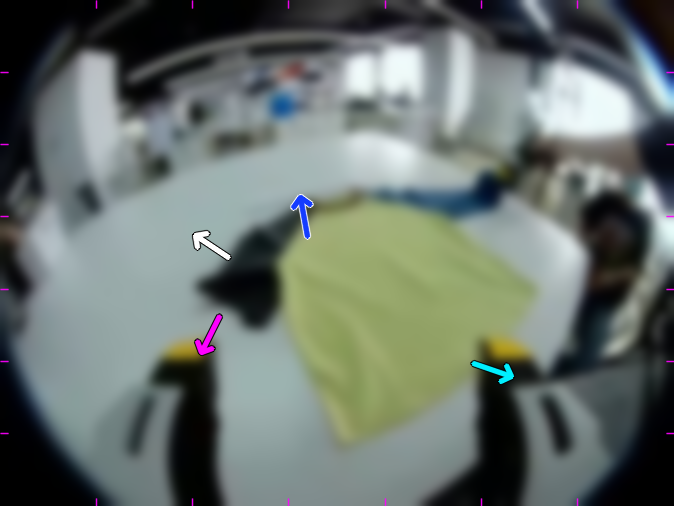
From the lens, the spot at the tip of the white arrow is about 0.401 metres away.
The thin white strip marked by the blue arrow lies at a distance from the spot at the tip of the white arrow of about 0.257 metres.
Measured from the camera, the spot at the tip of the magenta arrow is 0.079 metres away.
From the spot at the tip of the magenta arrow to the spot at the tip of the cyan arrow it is 0.135 metres.
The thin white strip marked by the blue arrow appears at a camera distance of 0.505 metres.
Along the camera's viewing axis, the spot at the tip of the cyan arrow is 0.060 metres out.
